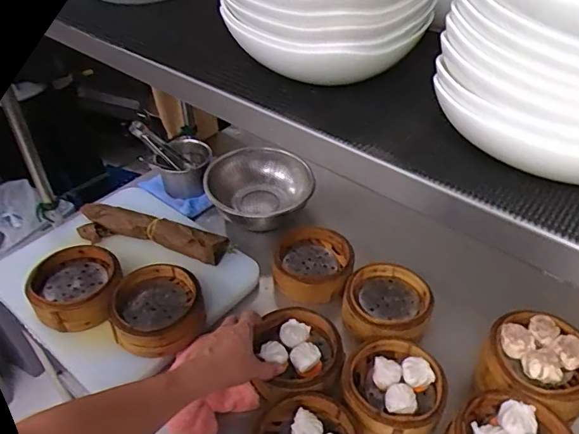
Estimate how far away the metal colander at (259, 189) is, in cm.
103.0
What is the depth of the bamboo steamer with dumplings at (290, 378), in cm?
76.2
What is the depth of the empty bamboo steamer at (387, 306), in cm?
83.7
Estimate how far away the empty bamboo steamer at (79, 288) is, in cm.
82.6
